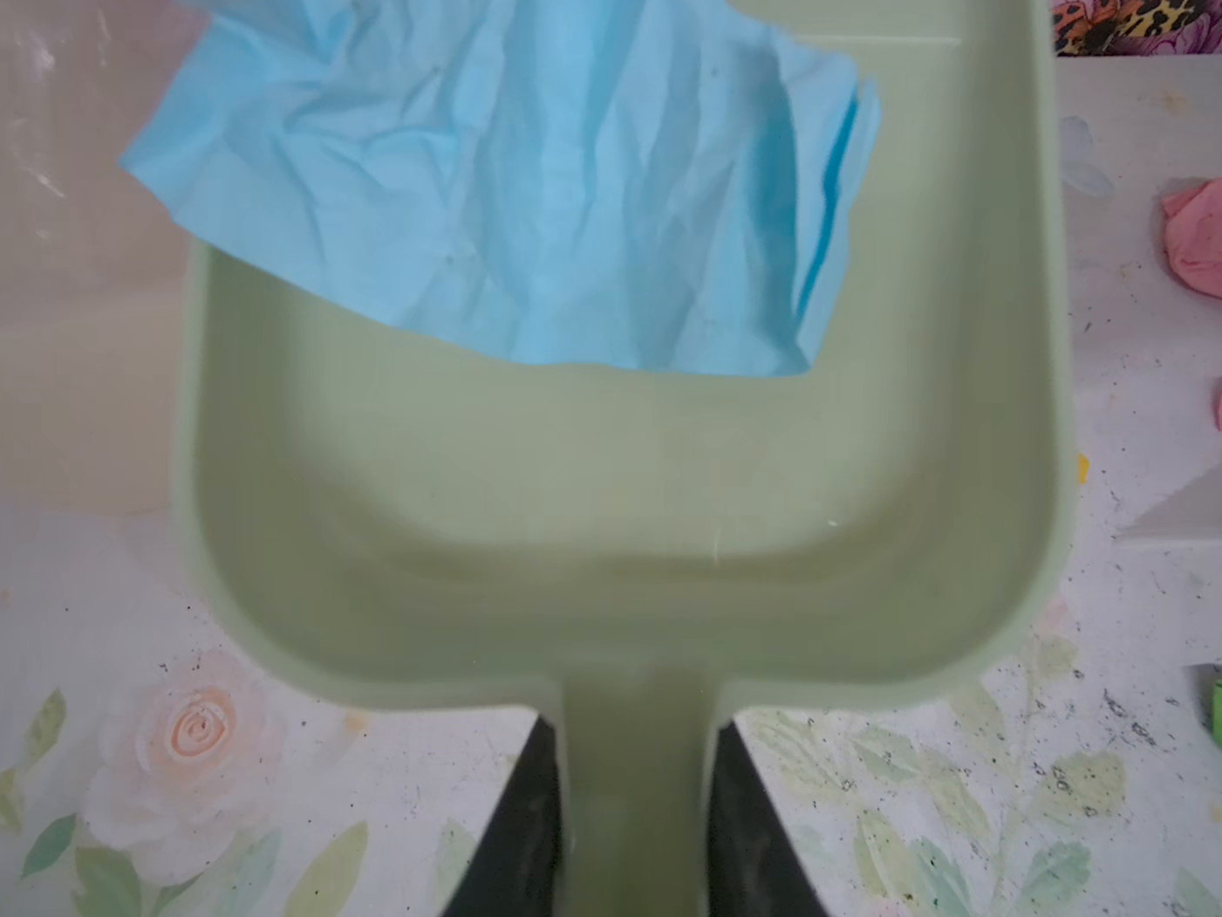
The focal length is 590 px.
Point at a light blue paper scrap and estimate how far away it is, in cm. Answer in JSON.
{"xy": [483, 124], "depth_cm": 9.1}
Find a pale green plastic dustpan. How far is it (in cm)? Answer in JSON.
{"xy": [640, 552], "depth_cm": 10.3}
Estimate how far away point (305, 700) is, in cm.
31.9
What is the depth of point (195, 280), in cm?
8.7
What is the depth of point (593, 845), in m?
0.074
